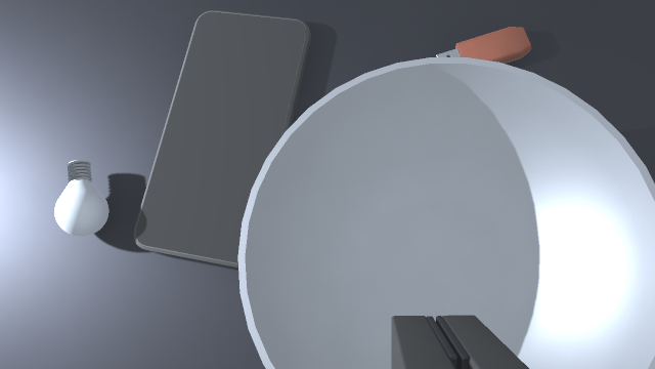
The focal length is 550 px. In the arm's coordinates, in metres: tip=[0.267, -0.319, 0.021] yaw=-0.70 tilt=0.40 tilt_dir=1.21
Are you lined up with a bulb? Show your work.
Bulb: pixel (81, 202)
Going straight down, the gripper lands at: (421, 355)
Gap right in the picture ≈ -0.168 m
Gap up in the picture ≈ 0.077 m
Picture right, in the arm's axes = (cos(yaw), sin(yaw)) = (cos(-0.70), sin(-0.70)) = (0.765, -0.644)
Picture up, in the arm's axes = (-sin(yaw), cos(yaw)) = (0.644, 0.765)
Move = gap right * picture right + gap up * picture up = -0.168 * (0.765, -0.644) + 0.077 * (0.644, 0.765) = (-0.079, 0.167) m
Goal = tip + move = (0.267, -0.319) + (-0.079, 0.167) = (0.188, -0.152) m
Distance to move = sqrt((-0.079)^2 + 0.167^2) = 0.185 m
Lined up (within 0.02 m)? 0.185 >= 0.02, so no
